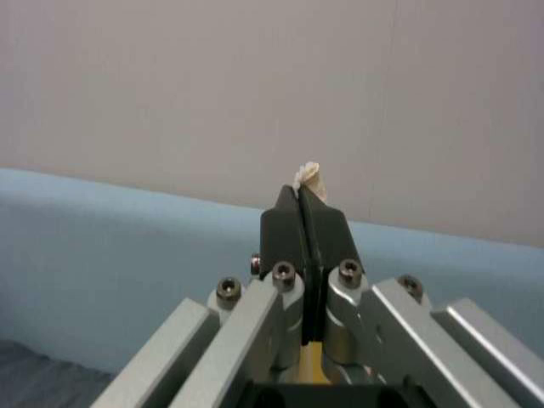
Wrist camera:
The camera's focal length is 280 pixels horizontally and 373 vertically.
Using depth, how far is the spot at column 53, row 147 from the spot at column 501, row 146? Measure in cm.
121.7 cm
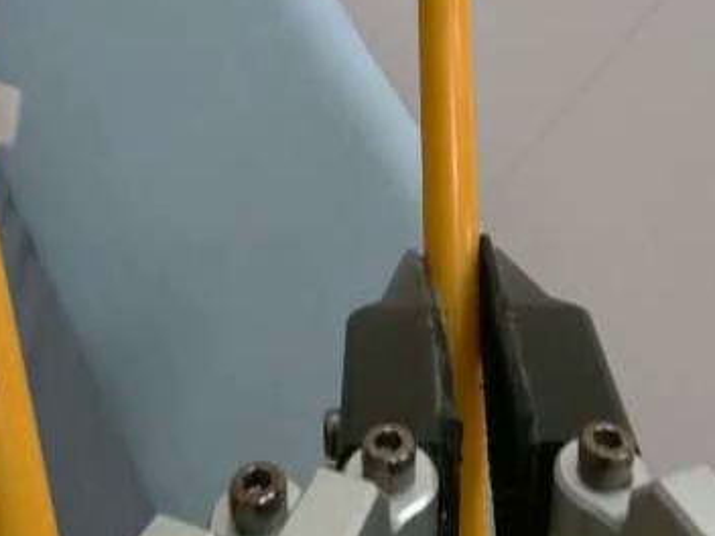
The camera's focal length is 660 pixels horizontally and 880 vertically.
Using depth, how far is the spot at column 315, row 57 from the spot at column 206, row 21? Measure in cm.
13.5 cm
